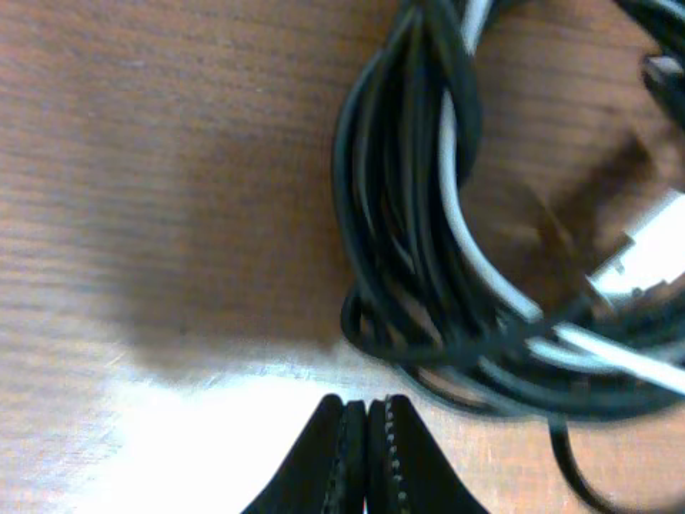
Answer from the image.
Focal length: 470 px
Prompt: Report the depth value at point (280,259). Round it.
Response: Estimated at 0.11 meters.

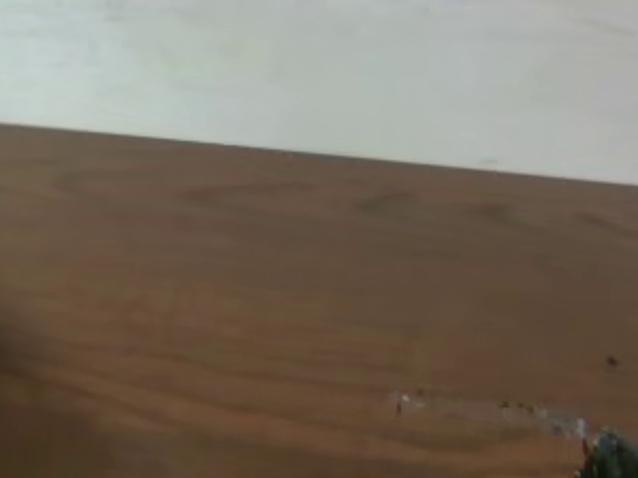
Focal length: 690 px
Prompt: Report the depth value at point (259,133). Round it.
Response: Estimated at 0.59 meters.

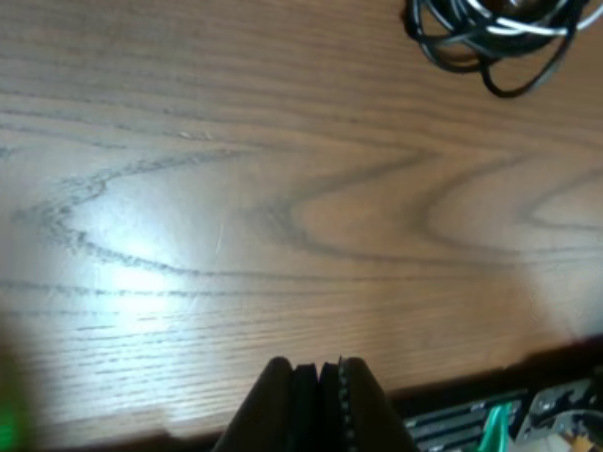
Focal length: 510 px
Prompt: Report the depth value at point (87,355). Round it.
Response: Estimated at 0.28 meters.

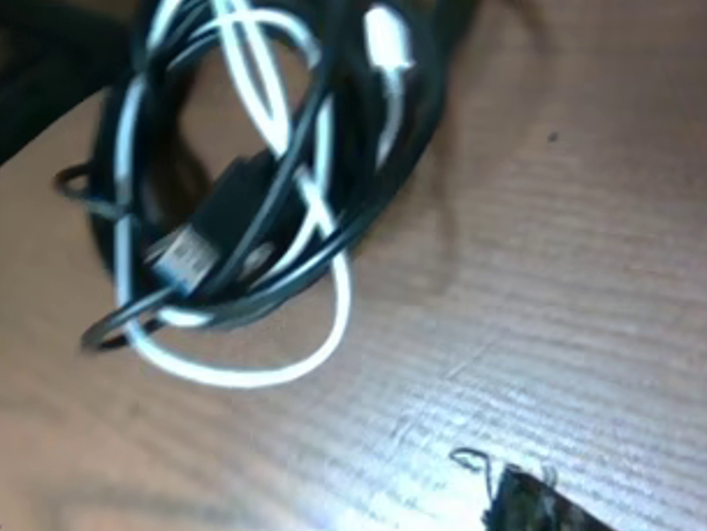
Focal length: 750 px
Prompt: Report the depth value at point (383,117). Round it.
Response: Estimated at 0.21 meters.

